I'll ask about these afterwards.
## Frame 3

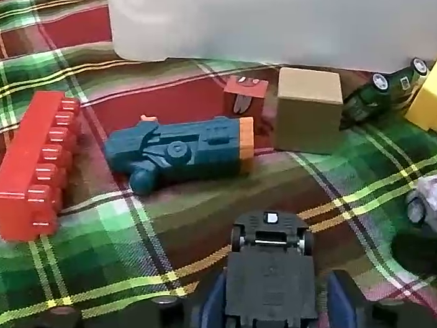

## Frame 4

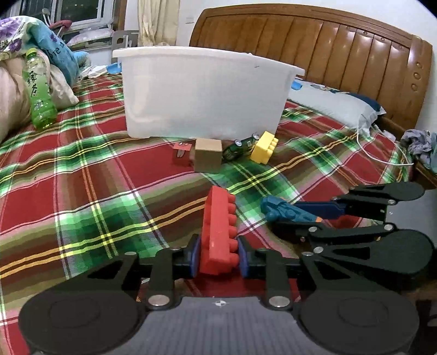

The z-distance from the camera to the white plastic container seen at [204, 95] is 251 mm.
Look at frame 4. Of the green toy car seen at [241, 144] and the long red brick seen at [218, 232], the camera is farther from the green toy car.
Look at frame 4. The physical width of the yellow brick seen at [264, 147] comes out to 24 mm.
